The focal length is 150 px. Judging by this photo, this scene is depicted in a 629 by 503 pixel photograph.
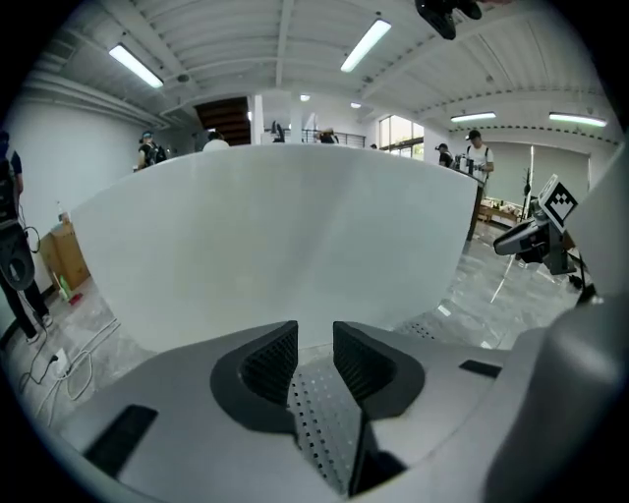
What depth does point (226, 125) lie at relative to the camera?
9.134ft

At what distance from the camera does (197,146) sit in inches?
93.32

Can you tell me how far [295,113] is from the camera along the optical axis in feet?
8.049
